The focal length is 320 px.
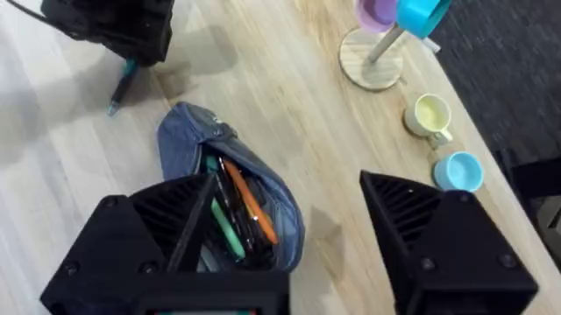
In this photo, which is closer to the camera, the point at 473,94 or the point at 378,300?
the point at 378,300

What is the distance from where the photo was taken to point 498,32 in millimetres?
1680

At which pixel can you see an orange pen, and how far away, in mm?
[250, 206], 363 mm

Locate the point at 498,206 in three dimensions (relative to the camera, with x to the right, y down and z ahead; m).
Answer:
(0.316, 0.080, 0.472)

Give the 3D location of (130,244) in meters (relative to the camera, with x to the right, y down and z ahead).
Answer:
(-0.056, 0.034, 0.117)

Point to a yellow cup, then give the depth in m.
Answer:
(429, 115), 0.463 m

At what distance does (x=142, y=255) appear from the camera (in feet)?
0.37

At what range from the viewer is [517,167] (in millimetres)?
1382

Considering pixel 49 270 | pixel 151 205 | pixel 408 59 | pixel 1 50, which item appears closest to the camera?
pixel 151 205

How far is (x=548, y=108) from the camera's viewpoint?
5.369 feet

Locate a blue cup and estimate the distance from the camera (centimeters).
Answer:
(458, 171), 45.1 centimeters

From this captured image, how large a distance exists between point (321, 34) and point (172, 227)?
1.363 ft

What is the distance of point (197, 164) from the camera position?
32.1 cm

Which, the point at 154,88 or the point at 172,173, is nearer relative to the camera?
the point at 172,173

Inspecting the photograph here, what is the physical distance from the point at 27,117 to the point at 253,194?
28.1 cm

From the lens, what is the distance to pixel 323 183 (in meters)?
0.43

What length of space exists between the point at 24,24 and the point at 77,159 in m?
0.19

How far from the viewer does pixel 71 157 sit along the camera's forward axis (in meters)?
0.38

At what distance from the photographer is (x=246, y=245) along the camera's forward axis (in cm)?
35.8

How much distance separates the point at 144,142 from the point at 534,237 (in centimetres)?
56.4
